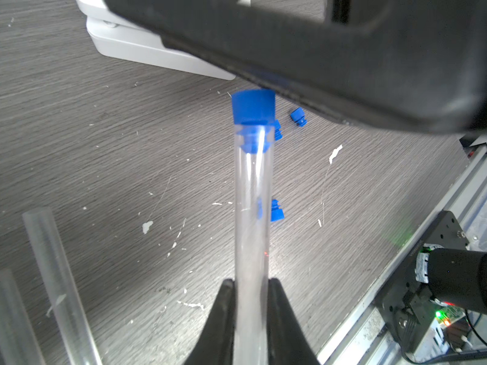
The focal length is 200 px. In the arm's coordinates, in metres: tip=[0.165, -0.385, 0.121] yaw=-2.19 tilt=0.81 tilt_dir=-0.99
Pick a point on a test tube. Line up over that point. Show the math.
Test tube: at (42, 232)
Where the gripper would land: (203, 265)
Gap right in the picture ≈ -0.125 m
Gap up in the picture ≈ 0.027 m
Picture right, in the arm's axes = (cos(yaw), sin(yaw)) = (cos(-2.19), sin(-2.19)) = (-0.580, -0.814)
Picture up, in the arm's axes = (-sin(yaw), cos(yaw)) = (0.814, -0.580)
Move = gap right × picture right + gap up × picture up = -0.125 × (-0.580, -0.814) + 0.027 × (0.814, -0.580) = (0.094, 0.086) m
Target = tip + move = (0.165, -0.385) + (0.094, 0.086) = (0.259, -0.299) m
Length of the move = √(0.094² + 0.086²) = 0.127 m
Already lined up (within 0.02 m)? 0.127 ≥ 0.02, so no
